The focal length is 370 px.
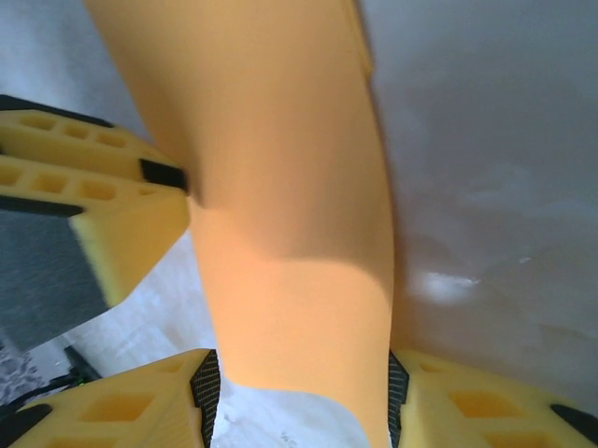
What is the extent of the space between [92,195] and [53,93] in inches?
5.33

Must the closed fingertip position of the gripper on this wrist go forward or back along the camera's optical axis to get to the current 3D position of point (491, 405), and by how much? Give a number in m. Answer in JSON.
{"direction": "back", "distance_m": 0.024}

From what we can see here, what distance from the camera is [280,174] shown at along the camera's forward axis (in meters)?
0.106

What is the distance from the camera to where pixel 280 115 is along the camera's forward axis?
9.8cm

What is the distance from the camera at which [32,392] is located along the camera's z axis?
435 millimetres

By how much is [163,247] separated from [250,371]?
0.246 ft

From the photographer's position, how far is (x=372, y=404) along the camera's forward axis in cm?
11.8

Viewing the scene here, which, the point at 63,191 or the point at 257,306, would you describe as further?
the point at 257,306

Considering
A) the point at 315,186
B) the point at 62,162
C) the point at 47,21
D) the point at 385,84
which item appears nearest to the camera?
the point at 385,84

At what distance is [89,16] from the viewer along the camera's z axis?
14.5 centimetres

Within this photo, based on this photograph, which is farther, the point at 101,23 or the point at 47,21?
the point at 47,21

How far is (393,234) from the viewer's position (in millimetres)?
88

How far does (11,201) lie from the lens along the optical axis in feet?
0.296

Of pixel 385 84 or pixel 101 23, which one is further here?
pixel 101 23

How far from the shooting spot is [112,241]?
10.3cm

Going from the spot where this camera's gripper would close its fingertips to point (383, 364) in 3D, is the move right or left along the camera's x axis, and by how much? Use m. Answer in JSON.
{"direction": "right", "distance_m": 0.024}

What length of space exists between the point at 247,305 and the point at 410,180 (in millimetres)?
89

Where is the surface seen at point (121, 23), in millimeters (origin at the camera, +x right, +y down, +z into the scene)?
(-64, -74, 132)

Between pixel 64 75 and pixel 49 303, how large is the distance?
0.135 m

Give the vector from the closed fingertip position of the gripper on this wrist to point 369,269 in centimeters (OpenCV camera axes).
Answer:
(1.8, -2.4, 0.4)

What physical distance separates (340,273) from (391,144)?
4.1 cm

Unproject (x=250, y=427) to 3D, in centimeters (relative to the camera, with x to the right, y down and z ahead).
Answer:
(-2.6, 10.6, 19.3)

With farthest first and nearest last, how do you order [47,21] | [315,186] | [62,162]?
[47,21], [62,162], [315,186]

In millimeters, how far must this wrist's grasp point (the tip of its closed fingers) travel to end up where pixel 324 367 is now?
37

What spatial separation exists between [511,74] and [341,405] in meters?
0.114

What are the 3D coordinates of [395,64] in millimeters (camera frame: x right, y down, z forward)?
(19, -33, 73)

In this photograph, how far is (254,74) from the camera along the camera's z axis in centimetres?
9.8
